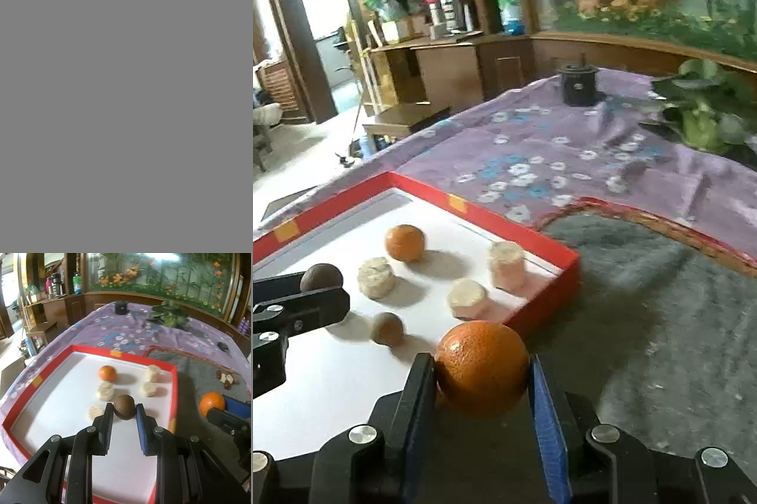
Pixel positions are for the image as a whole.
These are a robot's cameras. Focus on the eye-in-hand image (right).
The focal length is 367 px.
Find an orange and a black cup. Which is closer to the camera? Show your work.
Orange: at (482, 376), depth ≈ 10.8 cm
Black cup: at (578, 84), depth ≈ 50.2 cm
Comparison: 10.8 < 50.2
Closer to the camera: orange
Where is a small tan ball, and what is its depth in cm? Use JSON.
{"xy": [388, 329], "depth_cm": 21.9}
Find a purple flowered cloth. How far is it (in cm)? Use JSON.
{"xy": [532, 148], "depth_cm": 43.3}
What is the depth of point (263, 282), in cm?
16.3
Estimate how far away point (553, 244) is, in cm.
24.6
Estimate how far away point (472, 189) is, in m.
0.384
